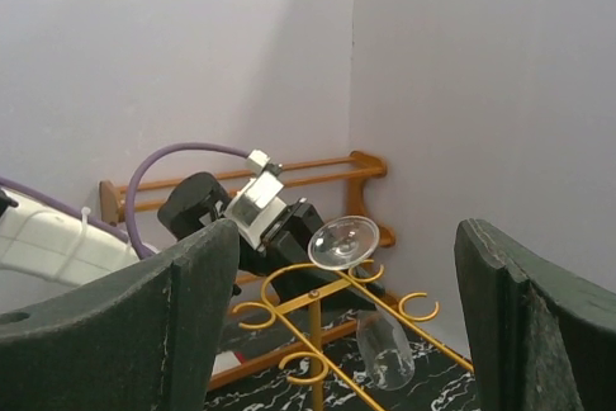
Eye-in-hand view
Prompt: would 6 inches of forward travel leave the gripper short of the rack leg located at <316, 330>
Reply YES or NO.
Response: NO

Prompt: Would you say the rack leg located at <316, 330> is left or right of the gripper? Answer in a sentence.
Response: The side of the gripper that the rack leg located at <316, 330> is on is the left.

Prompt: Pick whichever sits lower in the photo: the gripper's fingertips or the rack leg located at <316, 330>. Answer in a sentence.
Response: The rack leg located at <316, 330> is lower in the photo.

